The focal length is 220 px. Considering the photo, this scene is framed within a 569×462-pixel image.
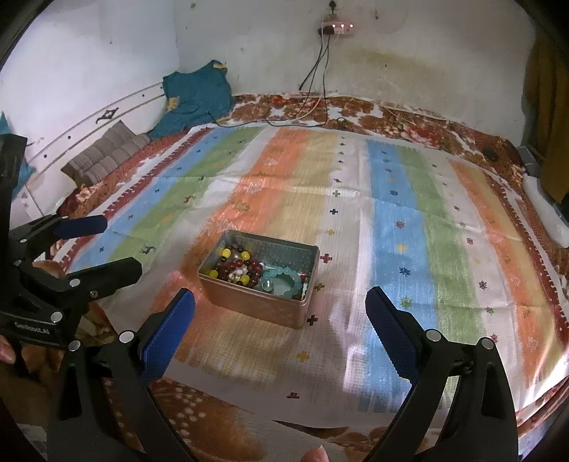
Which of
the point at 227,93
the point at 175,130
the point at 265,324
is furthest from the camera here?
the point at 227,93

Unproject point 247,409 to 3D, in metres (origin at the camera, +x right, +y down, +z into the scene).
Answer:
(-0.039, 0.191, 0.177)

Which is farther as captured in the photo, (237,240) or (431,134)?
(431,134)

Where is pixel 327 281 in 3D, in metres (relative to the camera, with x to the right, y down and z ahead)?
(0.066, 0.073, 0.320)

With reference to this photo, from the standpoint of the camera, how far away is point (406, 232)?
1.262 feet

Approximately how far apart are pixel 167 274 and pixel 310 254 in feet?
0.756

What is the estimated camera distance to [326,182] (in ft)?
1.628

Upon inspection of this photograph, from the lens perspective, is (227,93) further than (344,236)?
Yes

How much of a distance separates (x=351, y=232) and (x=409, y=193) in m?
0.224

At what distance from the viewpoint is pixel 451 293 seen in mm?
281

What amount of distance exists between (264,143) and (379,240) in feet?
1.592

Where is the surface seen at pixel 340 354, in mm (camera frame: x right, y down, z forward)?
(69, 147, 228)

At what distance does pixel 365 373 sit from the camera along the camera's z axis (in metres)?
0.208

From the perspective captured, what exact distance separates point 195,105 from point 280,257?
0.966 meters

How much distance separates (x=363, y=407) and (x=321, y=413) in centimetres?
5.0

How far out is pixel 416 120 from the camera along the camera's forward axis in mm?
772

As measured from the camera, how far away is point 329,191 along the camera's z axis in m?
0.473

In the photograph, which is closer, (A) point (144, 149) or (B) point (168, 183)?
(B) point (168, 183)

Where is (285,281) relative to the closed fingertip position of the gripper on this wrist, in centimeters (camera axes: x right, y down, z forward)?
(0.1, 3.7, 19.2)

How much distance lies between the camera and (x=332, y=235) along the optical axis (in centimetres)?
38.9

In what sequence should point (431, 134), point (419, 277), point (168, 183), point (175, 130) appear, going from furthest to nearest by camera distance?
point (175, 130), point (431, 134), point (168, 183), point (419, 277)

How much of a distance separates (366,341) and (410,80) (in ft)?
3.718

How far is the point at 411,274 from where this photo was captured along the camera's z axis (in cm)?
31.7

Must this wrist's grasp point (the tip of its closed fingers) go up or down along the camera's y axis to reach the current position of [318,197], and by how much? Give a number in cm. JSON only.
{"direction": "up", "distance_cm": 11.1}

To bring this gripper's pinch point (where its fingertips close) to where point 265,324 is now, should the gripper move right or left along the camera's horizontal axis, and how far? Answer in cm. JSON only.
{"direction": "left", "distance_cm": 2.5}

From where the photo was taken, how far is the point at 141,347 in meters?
0.061

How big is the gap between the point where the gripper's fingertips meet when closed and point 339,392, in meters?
0.168
